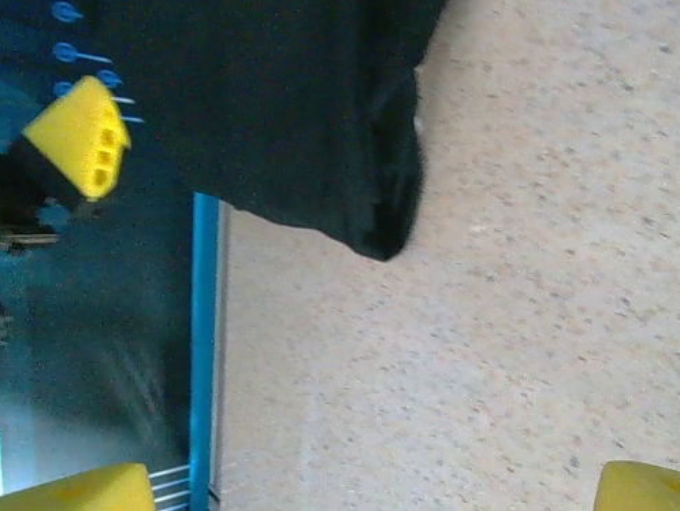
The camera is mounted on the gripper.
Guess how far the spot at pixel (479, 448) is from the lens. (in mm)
307
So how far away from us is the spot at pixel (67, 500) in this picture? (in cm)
7.6
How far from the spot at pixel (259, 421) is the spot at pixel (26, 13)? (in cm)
44.4
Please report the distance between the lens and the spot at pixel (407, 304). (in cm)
35.4
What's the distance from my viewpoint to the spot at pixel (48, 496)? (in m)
0.077
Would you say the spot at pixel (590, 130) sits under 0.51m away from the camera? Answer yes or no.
Yes.
